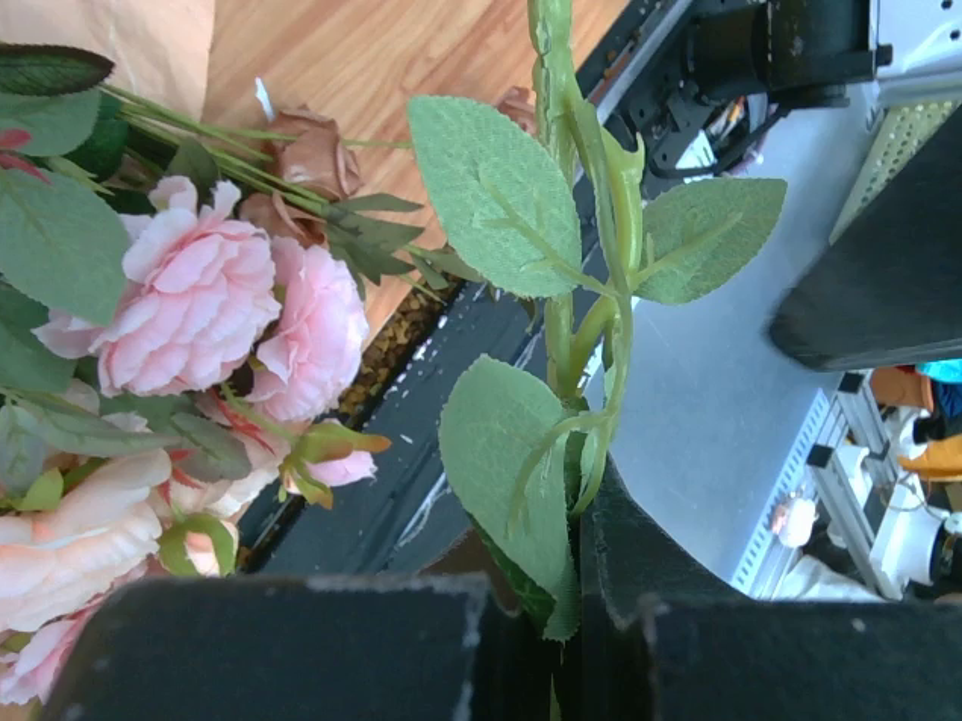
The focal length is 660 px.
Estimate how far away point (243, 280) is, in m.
0.215
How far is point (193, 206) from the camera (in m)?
0.206
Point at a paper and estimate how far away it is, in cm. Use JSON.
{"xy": [150, 34], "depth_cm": 26.4}
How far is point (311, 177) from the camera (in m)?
0.286
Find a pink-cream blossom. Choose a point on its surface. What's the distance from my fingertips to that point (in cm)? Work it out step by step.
Where the fingertips would meet: at (569, 446), depth ≈ 14.9 cm
Pink-cream blossom: at (200, 303), depth ≈ 20.2 cm
Ahead = object depth − fingertip depth = 20.2 − 14.9 = 5.3 cm
Right of the fingertips ≈ -11.5 cm
Down from the fingertips ≈ -3.8 cm
Straight-line distance = √(ahead² + right² + down²) = √(5.3² + (-11.5)² + (-3.8)²) = 13.2 cm
